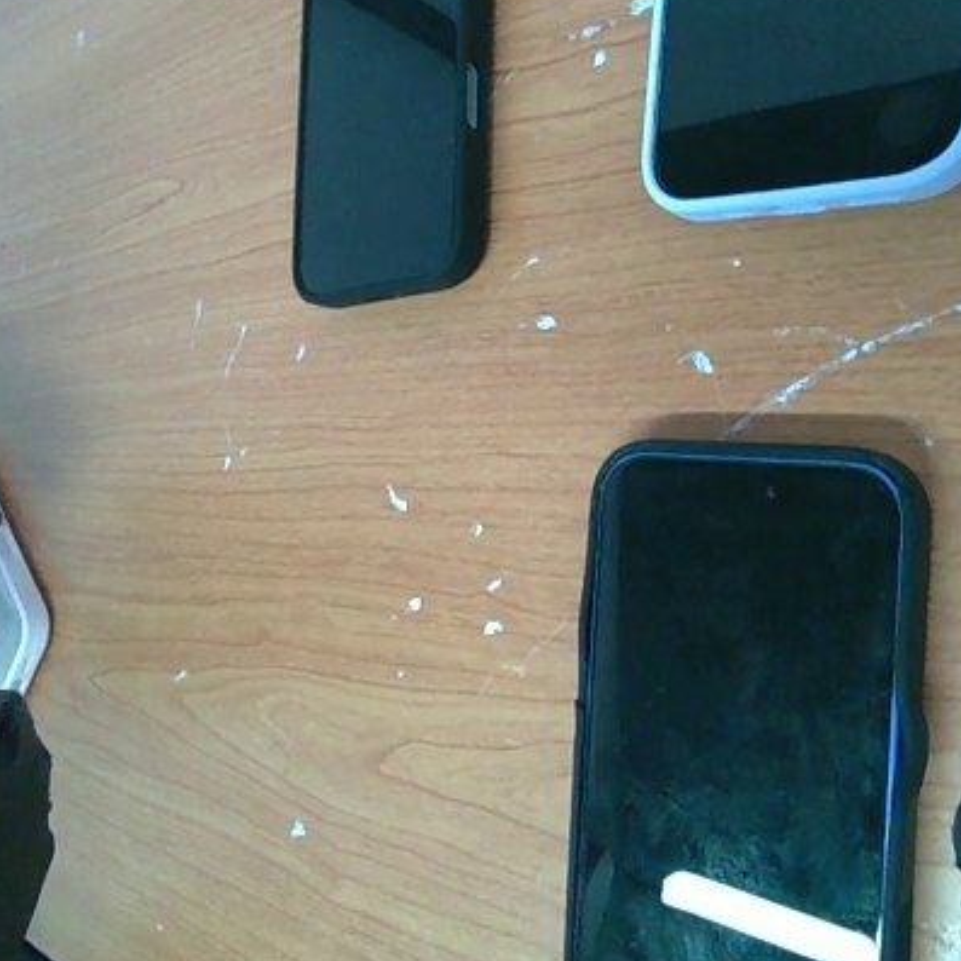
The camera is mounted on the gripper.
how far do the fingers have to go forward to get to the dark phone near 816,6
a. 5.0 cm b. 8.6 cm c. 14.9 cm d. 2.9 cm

c

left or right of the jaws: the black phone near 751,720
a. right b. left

a

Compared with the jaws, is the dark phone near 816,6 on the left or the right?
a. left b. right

b

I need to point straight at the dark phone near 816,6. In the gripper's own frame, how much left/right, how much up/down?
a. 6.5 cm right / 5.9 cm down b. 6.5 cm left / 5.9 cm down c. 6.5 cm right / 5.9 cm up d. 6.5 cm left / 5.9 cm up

c

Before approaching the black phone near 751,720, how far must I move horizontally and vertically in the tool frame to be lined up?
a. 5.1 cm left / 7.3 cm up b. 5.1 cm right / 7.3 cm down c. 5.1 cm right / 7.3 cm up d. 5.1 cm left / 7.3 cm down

b

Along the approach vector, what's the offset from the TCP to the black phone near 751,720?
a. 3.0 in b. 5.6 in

a

